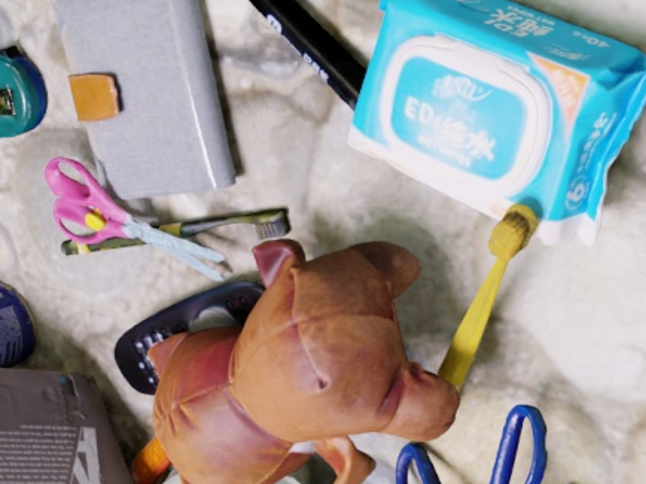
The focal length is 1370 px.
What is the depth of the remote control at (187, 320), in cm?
84.3
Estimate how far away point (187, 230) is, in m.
0.838
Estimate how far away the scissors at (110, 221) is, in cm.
82.6
